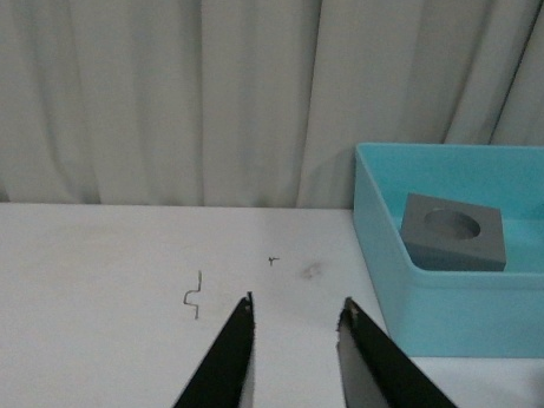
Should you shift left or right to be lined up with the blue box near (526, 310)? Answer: Right.
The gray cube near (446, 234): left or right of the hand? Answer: Right.
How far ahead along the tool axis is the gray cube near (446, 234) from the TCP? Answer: Approx. 28.8 centimetres.
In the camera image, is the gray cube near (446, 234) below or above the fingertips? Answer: Above.
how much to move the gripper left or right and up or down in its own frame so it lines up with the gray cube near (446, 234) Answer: Right: 18.0 centimetres and down: 17.6 centimetres.
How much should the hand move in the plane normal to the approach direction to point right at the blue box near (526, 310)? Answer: Right: 21.4 centimetres and down: 18.9 centimetres.
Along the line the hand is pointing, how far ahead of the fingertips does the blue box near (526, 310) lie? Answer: Approx. 19.9 centimetres.
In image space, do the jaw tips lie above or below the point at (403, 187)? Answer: Below.
